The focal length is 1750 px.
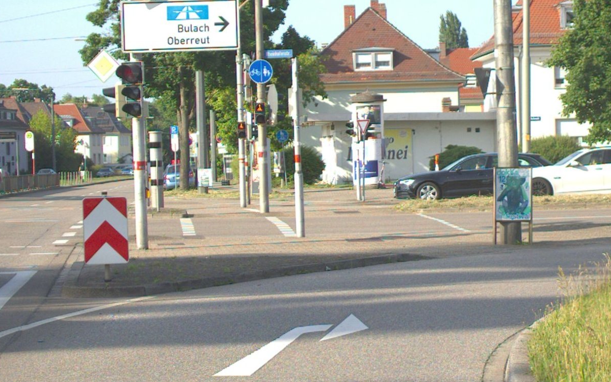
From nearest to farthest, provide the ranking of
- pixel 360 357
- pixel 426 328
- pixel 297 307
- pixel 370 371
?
1. pixel 370 371
2. pixel 360 357
3. pixel 426 328
4. pixel 297 307

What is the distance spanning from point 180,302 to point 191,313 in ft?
6.06

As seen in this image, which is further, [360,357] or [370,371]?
[360,357]

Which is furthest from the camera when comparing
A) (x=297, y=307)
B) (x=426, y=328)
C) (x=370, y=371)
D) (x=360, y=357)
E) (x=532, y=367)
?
(x=297, y=307)

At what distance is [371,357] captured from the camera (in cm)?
1370

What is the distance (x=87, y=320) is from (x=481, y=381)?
5.82 metres

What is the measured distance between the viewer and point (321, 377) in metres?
12.4

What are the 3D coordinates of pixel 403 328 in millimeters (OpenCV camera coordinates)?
(889, 1244, 15855)

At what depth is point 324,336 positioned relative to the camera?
15.2 meters

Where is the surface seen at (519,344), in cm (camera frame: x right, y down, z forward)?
(179, 128, 1458)

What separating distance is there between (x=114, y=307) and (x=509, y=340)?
500 centimetres

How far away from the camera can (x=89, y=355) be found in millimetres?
14000

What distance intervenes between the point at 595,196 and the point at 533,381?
31.2m

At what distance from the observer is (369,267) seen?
78.0ft

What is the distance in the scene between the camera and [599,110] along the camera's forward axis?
7149cm

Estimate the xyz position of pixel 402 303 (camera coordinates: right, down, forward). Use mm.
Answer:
(1018, 1174, 18371)

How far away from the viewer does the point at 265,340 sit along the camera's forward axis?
15.1 meters

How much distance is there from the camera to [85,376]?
495 inches

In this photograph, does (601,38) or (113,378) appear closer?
(113,378)

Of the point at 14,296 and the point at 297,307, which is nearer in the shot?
the point at 297,307

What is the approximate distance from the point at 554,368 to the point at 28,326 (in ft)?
21.4

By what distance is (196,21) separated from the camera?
29.0 metres

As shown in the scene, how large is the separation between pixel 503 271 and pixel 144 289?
5258mm
